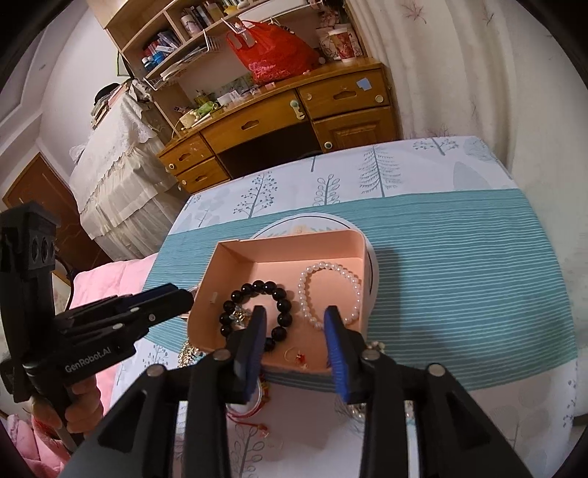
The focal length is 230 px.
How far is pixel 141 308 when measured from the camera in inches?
4.93

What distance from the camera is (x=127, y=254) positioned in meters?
1.654

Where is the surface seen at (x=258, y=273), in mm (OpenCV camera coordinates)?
(-45, 25, 274)

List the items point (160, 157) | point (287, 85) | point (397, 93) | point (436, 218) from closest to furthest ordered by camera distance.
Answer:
point (436, 218) < point (397, 93) < point (287, 85) < point (160, 157)

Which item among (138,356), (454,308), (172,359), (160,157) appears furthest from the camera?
(160,157)

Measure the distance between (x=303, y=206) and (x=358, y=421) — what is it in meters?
0.273

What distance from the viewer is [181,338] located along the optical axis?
0.264 meters

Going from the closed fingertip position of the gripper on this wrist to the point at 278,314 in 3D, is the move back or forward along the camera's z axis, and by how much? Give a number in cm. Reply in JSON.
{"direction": "forward", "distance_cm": 10.0}

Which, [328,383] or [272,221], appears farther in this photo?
[272,221]

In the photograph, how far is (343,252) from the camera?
229 millimetres

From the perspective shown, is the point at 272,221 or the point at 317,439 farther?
the point at 272,221

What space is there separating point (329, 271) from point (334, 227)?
0.210 ft

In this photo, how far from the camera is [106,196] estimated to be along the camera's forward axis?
114.8 centimetres

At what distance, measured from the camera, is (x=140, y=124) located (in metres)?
0.925

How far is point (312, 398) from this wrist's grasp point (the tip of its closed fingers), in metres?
0.099

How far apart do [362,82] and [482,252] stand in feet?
2.528

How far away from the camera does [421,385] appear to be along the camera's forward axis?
62mm

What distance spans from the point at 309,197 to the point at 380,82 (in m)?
0.677

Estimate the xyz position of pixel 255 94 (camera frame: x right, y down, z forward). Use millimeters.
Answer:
(-171, -690, 788)

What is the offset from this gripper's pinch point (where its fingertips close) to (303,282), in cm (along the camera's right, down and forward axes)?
(0.8, -0.6, 10.8)

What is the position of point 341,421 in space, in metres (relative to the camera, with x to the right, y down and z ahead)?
(0.039, 0.139, 0.145)

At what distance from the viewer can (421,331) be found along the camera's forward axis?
164 mm

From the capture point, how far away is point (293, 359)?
0.193 meters

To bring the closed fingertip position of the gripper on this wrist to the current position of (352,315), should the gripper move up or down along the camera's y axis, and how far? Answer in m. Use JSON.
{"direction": "down", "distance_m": 0.020}

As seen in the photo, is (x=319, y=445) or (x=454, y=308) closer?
(x=319, y=445)

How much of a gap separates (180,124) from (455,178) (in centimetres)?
144.6

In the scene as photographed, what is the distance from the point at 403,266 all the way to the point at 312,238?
9.7 centimetres
